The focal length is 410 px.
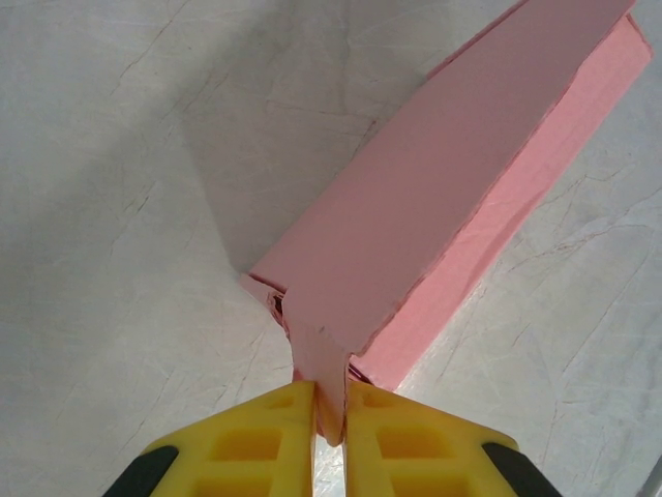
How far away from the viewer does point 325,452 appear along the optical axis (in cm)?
20.7

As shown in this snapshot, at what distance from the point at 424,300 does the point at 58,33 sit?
20.6 centimetres

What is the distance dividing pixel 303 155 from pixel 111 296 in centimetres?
11.5

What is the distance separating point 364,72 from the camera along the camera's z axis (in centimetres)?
22.2

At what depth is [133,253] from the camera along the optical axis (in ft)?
0.624

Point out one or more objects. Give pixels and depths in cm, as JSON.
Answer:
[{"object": "paper box", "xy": [434, 197], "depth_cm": 8.8}]

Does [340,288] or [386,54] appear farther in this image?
[386,54]

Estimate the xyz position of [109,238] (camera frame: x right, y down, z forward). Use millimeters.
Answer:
(-101, -5, 188)

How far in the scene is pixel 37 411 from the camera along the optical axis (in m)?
0.178

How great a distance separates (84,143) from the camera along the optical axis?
0.187 meters

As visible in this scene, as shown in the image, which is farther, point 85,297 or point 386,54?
point 386,54

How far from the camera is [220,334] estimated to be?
19.8 cm

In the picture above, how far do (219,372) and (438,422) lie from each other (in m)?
0.148

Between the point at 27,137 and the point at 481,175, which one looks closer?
the point at 481,175

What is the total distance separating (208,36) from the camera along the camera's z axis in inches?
7.98

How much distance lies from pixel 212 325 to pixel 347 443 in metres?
0.144

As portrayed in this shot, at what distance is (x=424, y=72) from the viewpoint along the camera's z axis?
0.755ft

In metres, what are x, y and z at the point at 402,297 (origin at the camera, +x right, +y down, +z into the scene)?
(0.013, 0.008, 0.069)
